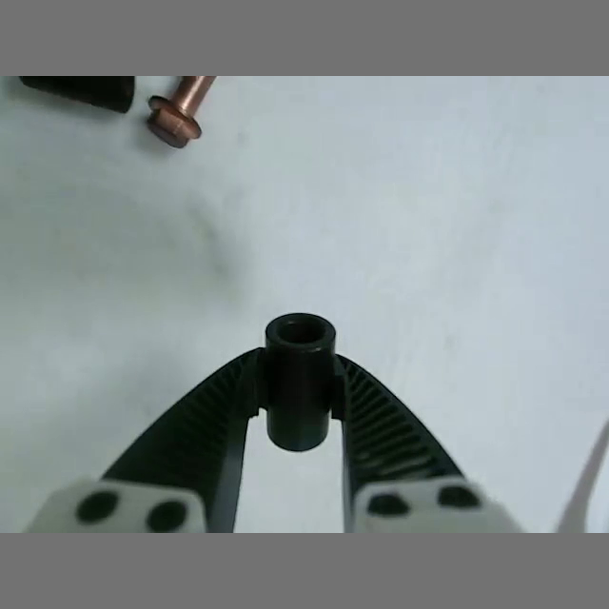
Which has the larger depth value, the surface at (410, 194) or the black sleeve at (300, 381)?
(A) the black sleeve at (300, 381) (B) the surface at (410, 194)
B
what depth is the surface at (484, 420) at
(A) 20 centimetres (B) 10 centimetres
A
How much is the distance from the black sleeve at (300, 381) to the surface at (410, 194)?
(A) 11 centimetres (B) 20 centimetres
A
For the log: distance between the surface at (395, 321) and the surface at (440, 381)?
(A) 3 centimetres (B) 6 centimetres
A
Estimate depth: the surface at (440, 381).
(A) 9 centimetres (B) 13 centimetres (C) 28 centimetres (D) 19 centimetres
D
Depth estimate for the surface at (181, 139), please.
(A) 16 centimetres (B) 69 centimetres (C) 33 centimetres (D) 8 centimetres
A
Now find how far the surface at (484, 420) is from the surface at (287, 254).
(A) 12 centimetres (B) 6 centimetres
A
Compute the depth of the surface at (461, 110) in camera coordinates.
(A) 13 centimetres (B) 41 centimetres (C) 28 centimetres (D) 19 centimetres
D
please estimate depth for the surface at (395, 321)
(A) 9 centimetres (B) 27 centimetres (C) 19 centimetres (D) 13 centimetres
C
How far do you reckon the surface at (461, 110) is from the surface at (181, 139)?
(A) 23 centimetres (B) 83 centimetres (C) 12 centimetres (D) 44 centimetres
C
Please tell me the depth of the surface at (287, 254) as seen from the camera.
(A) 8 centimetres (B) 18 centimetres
B
